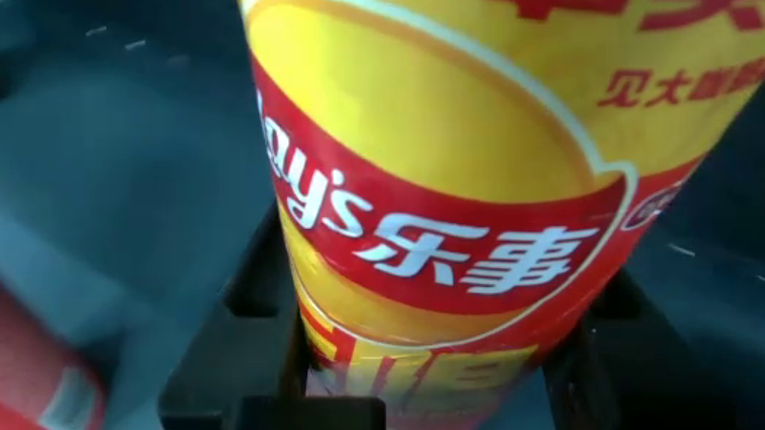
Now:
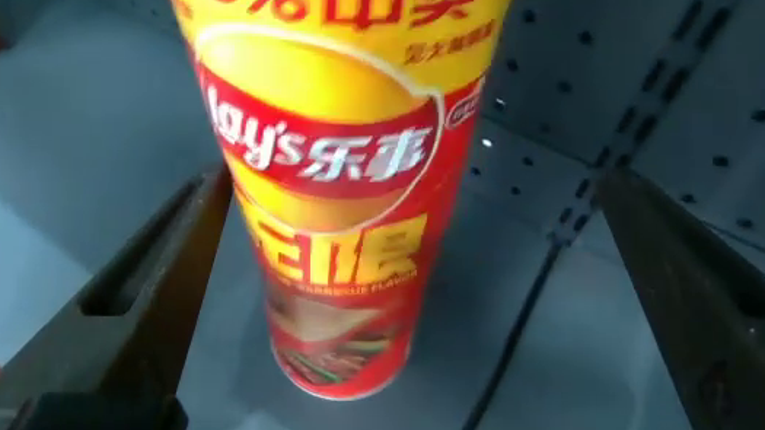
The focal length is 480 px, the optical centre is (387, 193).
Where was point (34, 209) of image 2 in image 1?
[30, 221]
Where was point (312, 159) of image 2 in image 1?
moved
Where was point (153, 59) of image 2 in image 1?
[128, 99]
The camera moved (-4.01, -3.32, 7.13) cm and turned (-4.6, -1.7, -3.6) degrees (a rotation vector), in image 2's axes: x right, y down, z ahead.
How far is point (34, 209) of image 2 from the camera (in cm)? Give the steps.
In image 1: (30, 221)
Lens distortion: small
Without the rotation = (30, 221) rotated by (4.6, 1.7, 3.6) degrees = (52, 161)
Parallax in y = 161 - 209 = -48 px
Pixels from centre = 161 - 193 = -32 px
Depth = (focal length · move down - pixels from centre · move ahead) / parallax = (480 · (-3.32) - (-32) · 7.13) / (-48) = (-1593.6 - (-228.16)) / (-48) = -1365.44 / (-48) = 28.4 cm
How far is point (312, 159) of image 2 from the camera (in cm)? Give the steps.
In image 1: it moved, so can't triangulate
Depth ≈ 9.0 cm
